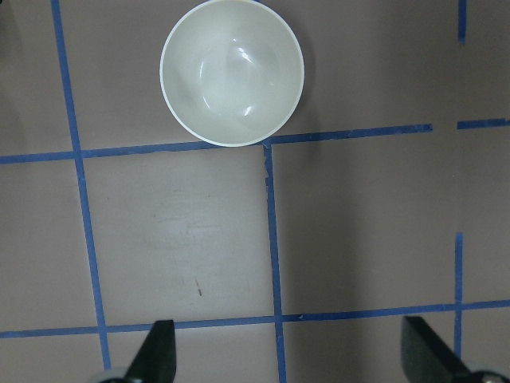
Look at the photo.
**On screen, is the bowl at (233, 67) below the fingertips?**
No.

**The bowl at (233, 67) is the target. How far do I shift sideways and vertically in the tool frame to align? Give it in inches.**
The gripper should go 1.7 inches to the left and 6.9 inches up.

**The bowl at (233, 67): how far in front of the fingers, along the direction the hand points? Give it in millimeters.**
Around 309 millimeters forward.

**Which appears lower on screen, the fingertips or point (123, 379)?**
In the camera image, point (123, 379) appears lower than the fingertips.

